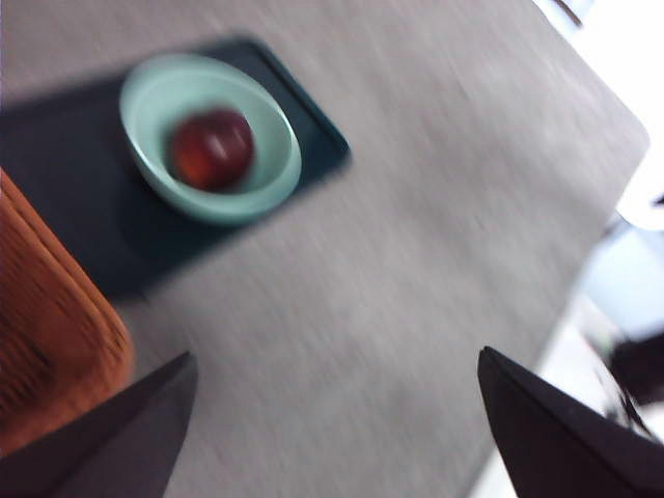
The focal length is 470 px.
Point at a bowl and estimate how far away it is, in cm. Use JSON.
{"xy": [157, 99], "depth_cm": 35.1}
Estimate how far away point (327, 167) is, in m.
0.45
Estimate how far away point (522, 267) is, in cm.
51.3
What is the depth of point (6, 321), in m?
0.28
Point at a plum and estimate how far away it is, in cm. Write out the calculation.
Location: (212, 150)
Edge pixels: (171, 159), (253, 143)
Size in pixels = √((253 − 171)² + (159 − 143)²) = 84 px
Physical size ≈ 6.2 cm
Distance = focal length × physical size ÷ size in pixels = 470 × 6.2 ÷ 84 = 34.7 cm
